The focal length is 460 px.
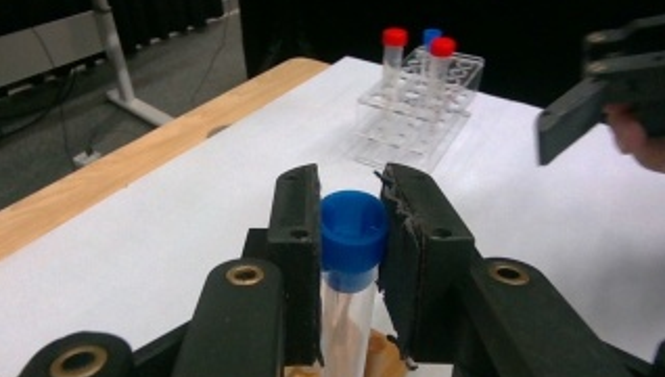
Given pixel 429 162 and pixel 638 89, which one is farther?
pixel 429 162

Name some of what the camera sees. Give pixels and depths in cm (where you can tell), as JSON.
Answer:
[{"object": "blue cap", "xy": [350, 231], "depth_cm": 9.4}, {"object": "clear plastic rack", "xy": [419, 109]}]

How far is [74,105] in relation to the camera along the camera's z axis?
186.0 centimetres

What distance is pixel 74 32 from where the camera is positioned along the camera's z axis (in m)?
1.593

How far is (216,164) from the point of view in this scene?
47.7 cm

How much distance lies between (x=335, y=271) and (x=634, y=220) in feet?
1.375

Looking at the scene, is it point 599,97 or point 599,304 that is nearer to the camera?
point 599,97

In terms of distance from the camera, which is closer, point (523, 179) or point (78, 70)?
point (523, 179)

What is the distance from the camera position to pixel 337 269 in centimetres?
9.6

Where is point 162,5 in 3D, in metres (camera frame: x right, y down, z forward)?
(-0.892, -0.955, 2.318)

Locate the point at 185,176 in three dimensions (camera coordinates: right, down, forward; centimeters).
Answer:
(-15.2, -1.2, 45.9)

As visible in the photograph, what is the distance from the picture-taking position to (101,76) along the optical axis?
2.087 meters

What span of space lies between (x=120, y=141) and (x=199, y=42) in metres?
0.989

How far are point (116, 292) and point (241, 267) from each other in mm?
321

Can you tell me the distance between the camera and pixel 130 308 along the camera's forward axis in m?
0.331

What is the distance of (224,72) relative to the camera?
2139 mm

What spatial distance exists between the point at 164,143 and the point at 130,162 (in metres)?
0.048

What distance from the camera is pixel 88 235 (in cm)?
38.9
